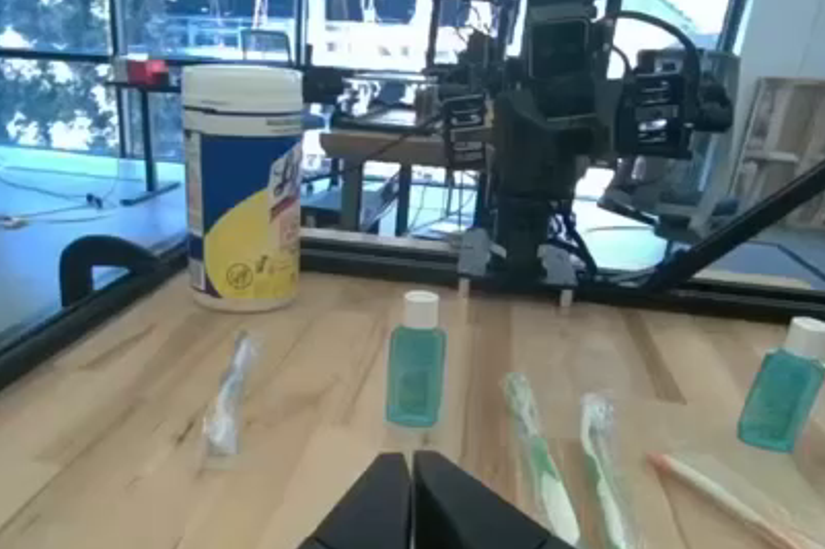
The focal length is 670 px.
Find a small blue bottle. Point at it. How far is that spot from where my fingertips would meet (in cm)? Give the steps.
Where the fingertips would meet: at (415, 470), depth ≈ 11.0 cm
Small blue bottle: at (786, 387), depth ≈ 43.0 cm
Ahead = object depth - fingertip depth = 43.0 - 11.0 = 32.0 cm
Right of the fingertips ≈ 27.2 cm
Down from the fingertips ≈ 0.3 cm
Straight-line distance = √(ahead² + right² + down²) = √(32.0² + 27.2² + 0.3²) = 42.0 cm
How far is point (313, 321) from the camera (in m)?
0.619
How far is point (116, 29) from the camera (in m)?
4.600
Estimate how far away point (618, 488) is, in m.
0.398
